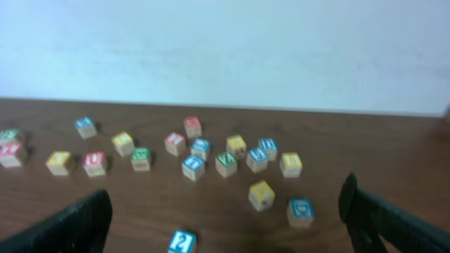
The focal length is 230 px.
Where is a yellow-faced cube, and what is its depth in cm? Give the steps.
Pixel: (236, 146)
Edges: (226, 146), (246, 146)
Size in the image = 246 − 226 = 20 px
Real size ≈ 3.9 cm
Depth = focal length × real size ÷ size in the image = 230 × 3.9 ÷ 20 = 44.9 cm
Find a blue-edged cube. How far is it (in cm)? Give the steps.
Pixel: (180, 238)
Edges: (171, 241), (195, 241)
Size in the image = 195 − 171 = 24 px
Real size ≈ 3.3 cm
Depth = focal length × real size ÷ size in the image = 230 × 3.3 ÷ 24 = 31.6 cm
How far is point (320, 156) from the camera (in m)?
0.477
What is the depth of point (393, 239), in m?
0.068
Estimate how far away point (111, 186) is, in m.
0.408
